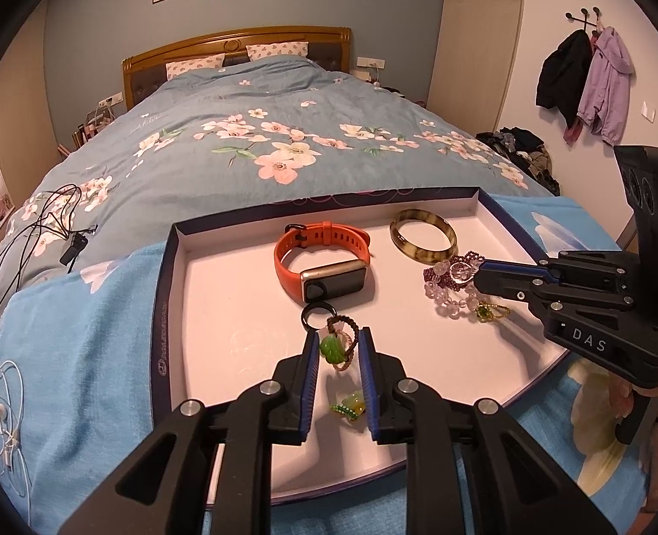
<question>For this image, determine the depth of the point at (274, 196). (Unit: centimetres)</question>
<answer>37.4 centimeters.</answer>
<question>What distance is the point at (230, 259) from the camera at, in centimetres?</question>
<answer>19.4 centimeters.</answer>
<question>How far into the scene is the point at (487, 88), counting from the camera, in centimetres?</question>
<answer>138.1 centimeters.</answer>
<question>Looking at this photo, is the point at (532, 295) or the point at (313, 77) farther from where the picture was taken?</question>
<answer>The point at (313, 77).</answer>
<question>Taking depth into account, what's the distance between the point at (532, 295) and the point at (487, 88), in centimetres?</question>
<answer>214.9 centimeters.</answer>
